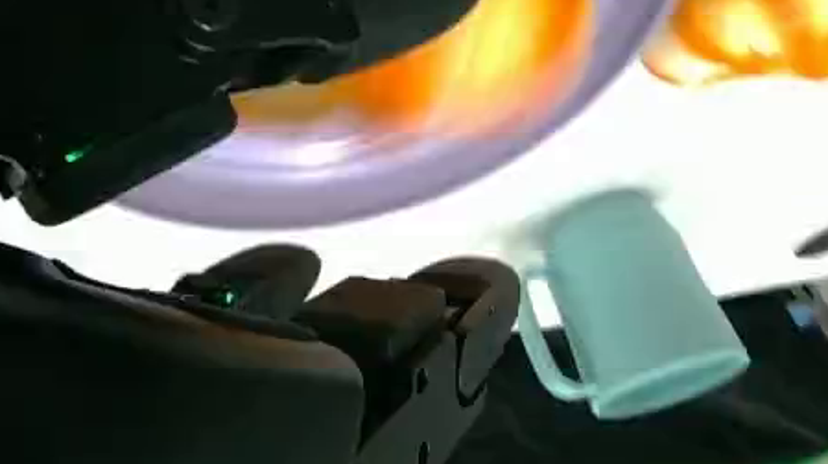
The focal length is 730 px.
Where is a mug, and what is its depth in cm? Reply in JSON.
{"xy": [655, 343], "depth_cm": 32.6}
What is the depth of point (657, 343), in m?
0.326
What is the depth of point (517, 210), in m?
0.362
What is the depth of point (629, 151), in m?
0.341
